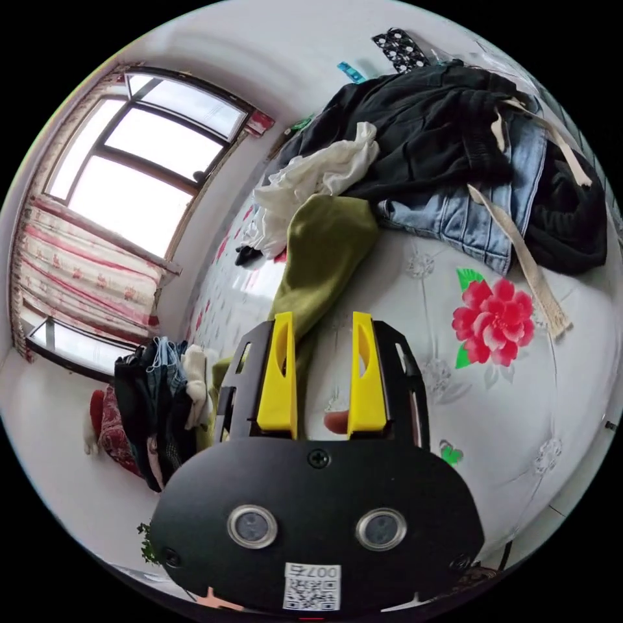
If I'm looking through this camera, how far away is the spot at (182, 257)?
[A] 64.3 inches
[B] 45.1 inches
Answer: A
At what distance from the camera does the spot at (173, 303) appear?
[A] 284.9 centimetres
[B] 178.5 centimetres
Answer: B
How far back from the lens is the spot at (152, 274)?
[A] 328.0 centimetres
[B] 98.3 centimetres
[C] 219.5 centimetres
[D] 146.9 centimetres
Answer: D
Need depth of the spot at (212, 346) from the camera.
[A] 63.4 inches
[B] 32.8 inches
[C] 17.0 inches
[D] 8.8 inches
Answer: B
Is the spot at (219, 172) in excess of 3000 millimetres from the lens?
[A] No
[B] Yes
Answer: A
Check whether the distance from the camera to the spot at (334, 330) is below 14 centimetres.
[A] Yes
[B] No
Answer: B
